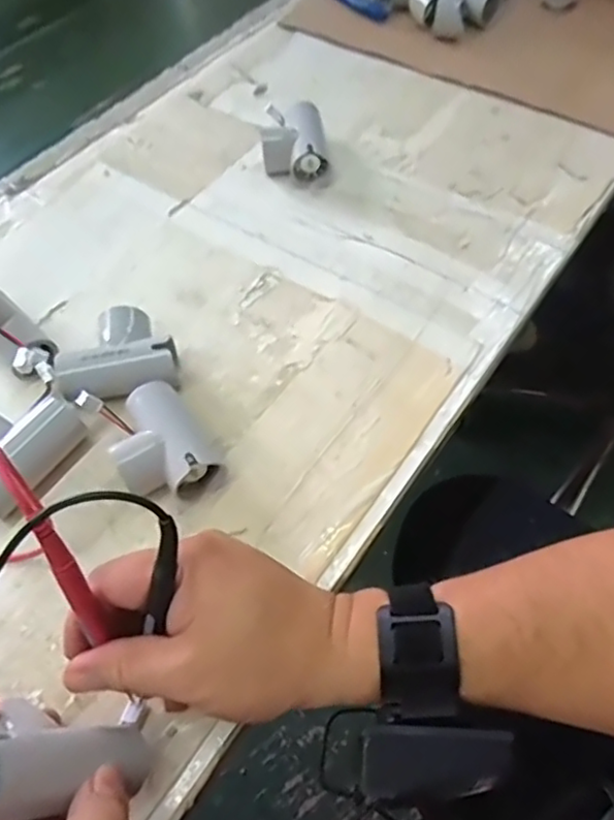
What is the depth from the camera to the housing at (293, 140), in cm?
55.3
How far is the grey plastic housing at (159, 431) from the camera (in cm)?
39.9
